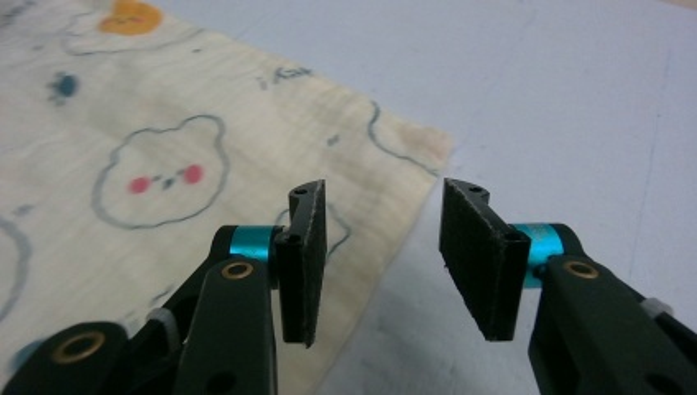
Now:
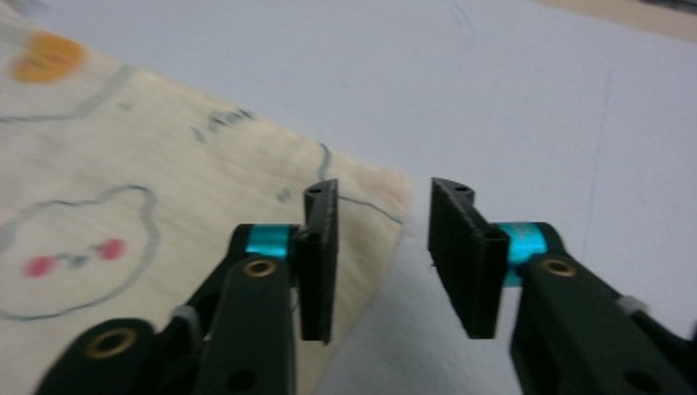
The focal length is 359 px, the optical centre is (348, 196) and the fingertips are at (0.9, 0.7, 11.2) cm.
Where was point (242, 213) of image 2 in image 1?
[297, 152]
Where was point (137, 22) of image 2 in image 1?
out of view
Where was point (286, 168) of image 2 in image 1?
[339, 119]
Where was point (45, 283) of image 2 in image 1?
[143, 200]
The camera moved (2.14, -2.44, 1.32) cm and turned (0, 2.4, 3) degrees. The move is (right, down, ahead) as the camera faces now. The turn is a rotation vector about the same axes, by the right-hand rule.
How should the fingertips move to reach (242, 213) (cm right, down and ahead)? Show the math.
Same point in image 1: (297, 152)
Lens distortion: small
Corrected for the turn = (297, 152) rotated by (0, -2.4, -3) degrees = (279, 155)
Parallax in y = 155 - 213 = -58 px
Pixels from centre = 155 - 196 = -41 px
Depth = (focal length * move down - pixels from centre * move ahead) / parallax = (359 * (-2.44) - (-41) * 1.32) / (-58) = (-875.96 - (-54.12)) / (-58) = -821.84 / (-58) = 14.2 cm
Right of the camera = (x - centre x) * depth / focal length = (242 - 348) * 14.2 / 359 = -4.2 cm
Down from the camera = (y - centre y) * depth / focal length = (213 - 196) * 14.2 / 359 = 0.7 cm
From the fingertips = (right, down, depth) - fingertips = (-4.2, 0.7, 14.2) - (0.9, 0.7, 11.2) = (-5.1, 0.0, 3.0) cm
Between the fingers? no
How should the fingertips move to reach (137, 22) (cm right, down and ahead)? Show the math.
Same point in image 1: out of view, so can't triangulate
Estimated depth: about 20.3 cm
Right of the camera: about -12.1 cm
Down from the camera: about -10.0 cm
From the fingertips = (right, down, depth) - fingertips = (-12.1, -10.0, 20.3) - (0.9, 0.7, 11.2) = (-13.0, -10.7, 9.1) cm
Between the fingers? no
